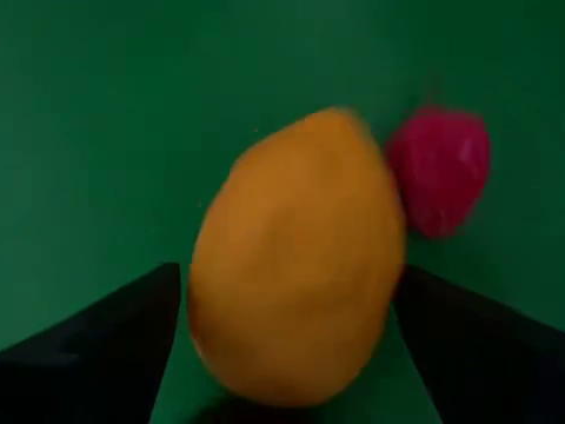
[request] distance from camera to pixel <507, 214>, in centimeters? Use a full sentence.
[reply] Seen from the camera, pixel <507, 214> lies at a depth of 12.6 centimeters.
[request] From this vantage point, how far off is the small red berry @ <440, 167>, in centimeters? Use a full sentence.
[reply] Measured from the camera, the small red berry @ <440, 167> is 10.9 centimeters away.
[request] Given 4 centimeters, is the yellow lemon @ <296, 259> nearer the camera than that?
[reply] no
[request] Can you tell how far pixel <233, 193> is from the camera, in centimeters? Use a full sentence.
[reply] The distance between the lens and pixel <233, 193> is 9.3 centimeters.
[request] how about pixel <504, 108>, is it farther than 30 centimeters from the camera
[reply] no
